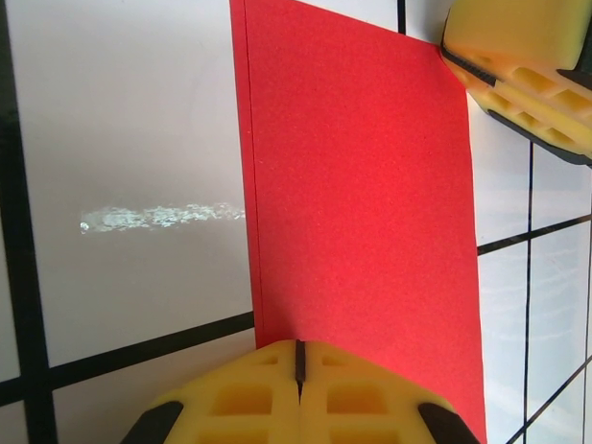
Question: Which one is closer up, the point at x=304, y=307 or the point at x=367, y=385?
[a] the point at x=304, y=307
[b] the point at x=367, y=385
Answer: b

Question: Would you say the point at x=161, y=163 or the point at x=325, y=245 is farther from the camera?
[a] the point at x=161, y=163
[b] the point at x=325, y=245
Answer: b

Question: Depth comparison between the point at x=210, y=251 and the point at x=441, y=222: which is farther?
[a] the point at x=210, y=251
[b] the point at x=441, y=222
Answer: b

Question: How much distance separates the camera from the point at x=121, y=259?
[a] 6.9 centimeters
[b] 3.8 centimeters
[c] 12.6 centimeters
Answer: a

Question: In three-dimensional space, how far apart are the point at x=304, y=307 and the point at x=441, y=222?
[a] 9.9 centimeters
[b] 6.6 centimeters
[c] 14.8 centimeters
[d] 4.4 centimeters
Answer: b

